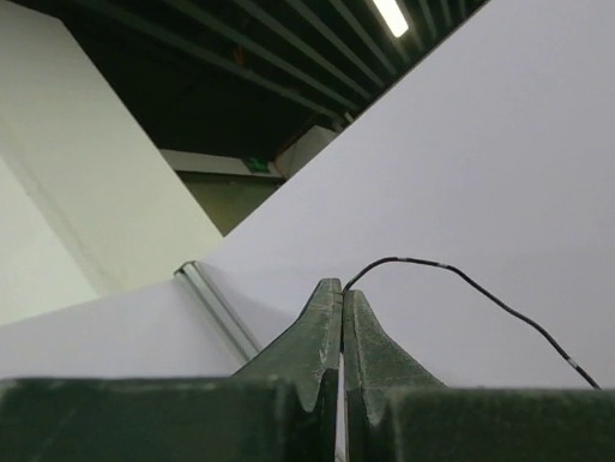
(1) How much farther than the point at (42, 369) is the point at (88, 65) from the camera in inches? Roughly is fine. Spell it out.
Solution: forty-three inches
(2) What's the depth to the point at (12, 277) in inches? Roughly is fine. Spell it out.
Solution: forty-two inches
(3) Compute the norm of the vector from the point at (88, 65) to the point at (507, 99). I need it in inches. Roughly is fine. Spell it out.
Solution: fifty-three inches
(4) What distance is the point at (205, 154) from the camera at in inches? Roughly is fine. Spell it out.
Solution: one hundred twenty-nine inches
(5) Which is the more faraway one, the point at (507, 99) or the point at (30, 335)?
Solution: the point at (507, 99)
